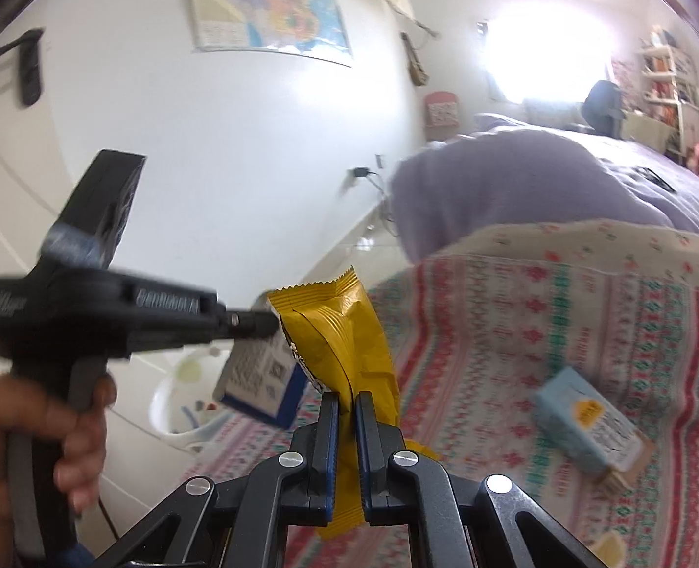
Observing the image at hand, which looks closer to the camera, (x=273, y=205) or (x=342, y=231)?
(x=273, y=205)

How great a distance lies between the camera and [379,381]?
0.444 feet

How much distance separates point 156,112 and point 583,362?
85.4cm

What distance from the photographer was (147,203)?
21.03 inches

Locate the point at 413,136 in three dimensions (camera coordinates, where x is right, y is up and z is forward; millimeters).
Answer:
(516, 1220, 2238)

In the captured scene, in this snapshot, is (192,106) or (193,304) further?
(192,106)

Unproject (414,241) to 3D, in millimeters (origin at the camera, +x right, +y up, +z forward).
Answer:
(73, 49, 334)

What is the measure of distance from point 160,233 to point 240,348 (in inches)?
21.41

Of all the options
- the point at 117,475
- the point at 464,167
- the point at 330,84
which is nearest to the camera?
the point at 464,167

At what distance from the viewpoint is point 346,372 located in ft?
0.382

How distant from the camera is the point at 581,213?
7.68 inches

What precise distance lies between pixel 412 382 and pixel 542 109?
2.657 metres

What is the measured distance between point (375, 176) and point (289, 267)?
0.856m

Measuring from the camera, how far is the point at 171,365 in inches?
19.63

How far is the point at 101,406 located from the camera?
3.91 inches

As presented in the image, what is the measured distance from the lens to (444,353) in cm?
30.3

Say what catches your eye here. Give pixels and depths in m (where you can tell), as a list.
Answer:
- small yellow packet [606, 553]
- yellow snack wrapper [340, 337]: 0.126 m
- patterned cloth [516, 322]: 0.241 m
- purple bed [540, 176]: 0.219 m
- light blue carton [589, 420]: 0.158 m

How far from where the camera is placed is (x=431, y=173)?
0.295m
